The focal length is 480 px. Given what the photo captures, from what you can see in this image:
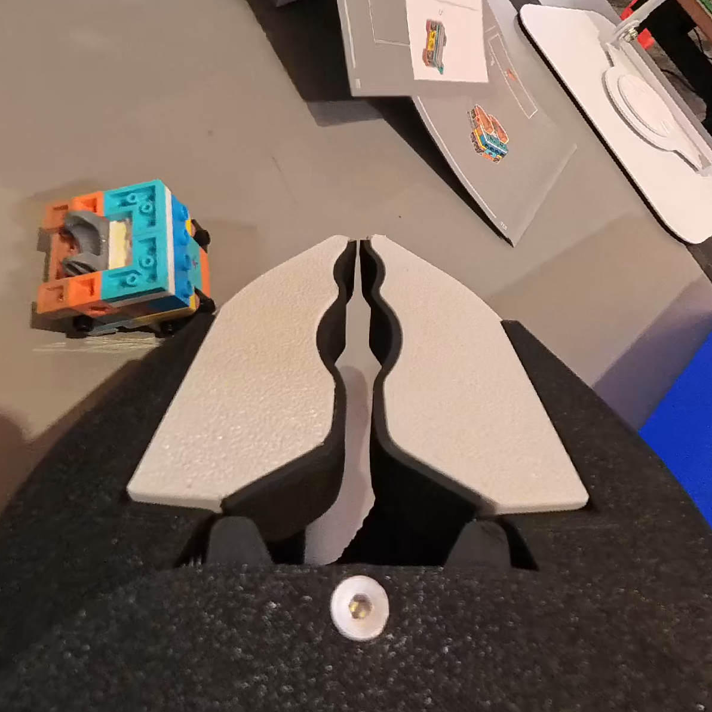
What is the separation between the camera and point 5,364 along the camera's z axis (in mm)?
130

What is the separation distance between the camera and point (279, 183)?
187 mm

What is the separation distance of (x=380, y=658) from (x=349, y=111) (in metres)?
0.223

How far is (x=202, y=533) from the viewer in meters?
0.066

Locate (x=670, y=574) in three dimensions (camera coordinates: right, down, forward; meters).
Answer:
(0.037, 0.025, 0.062)

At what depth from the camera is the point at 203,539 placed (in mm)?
66

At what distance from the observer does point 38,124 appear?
14.9cm

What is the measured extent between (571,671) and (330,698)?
0.023 m

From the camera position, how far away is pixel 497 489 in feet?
0.229

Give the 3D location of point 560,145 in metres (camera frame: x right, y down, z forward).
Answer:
(0.133, -0.140, 0.293)

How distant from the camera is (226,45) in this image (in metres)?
0.195

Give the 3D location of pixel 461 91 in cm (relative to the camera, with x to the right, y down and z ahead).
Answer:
(5.7, -14.4, 23.7)

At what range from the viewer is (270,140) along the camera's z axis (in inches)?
7.50

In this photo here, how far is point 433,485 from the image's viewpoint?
71mm
